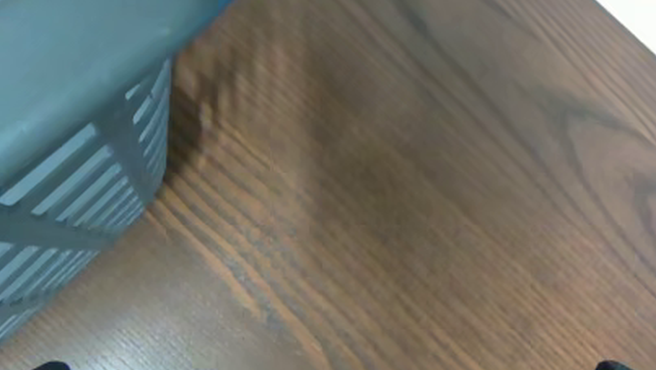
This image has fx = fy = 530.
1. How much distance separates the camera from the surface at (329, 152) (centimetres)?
about 35.8 centimeters
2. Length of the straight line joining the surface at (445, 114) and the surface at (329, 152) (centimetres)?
about 8.9 centimeters
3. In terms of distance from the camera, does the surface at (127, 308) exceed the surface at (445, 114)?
no
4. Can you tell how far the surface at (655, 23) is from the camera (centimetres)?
about 41.1 centimeters
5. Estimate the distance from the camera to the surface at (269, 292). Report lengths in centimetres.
about 33.1 centimeters
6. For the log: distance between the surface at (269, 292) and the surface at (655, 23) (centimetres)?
about 35.7 centimeters
